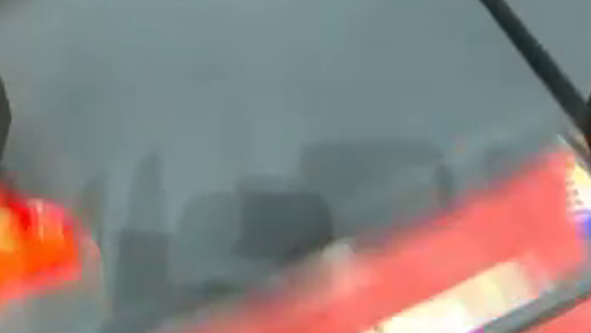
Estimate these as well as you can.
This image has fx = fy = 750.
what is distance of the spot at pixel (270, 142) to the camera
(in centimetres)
23.6 centimetres.
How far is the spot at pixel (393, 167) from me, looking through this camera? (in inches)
9.0 inches.
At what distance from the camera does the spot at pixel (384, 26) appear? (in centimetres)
25.0 centimetres.
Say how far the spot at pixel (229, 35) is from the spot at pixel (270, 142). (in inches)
1.7 inches.
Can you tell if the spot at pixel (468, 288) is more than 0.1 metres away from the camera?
Yes.
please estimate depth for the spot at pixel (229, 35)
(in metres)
0.255 metres.
